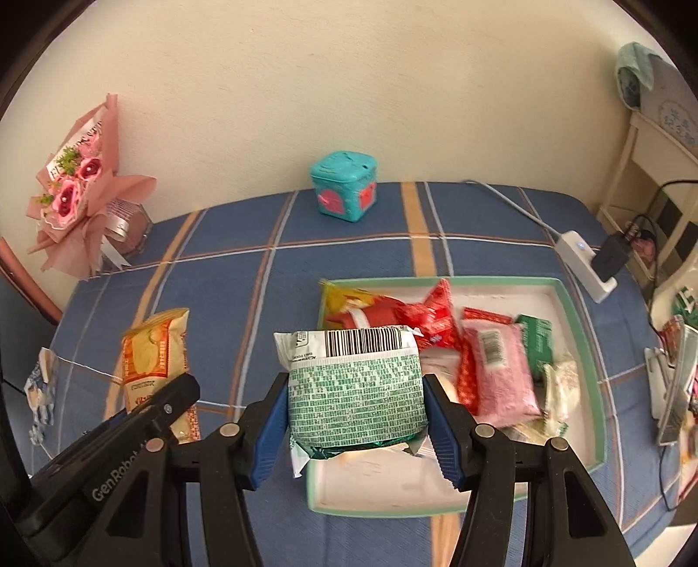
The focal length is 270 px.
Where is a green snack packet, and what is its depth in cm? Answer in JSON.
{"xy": [536, 331], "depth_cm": 23.1}
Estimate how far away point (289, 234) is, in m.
0.383
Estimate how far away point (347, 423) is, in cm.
9.7
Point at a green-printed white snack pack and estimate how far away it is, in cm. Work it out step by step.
Location: (354, 382)
Edge pixels: (288, 404), (422, 385)
Apparent span = sqrt((422 - 288)^2 + (404 - 385)^2) = 135 px
Physical span ≈ 5.4 cm
Depth = focal length * physical span / apparent span = 270 * 5.4 / 135 = 10.8 cm
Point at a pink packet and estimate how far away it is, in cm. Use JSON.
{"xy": [505, 382], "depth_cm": 19.0}
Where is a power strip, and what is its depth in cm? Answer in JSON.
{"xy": [575, 253], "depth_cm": 28.7}
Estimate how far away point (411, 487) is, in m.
0.193
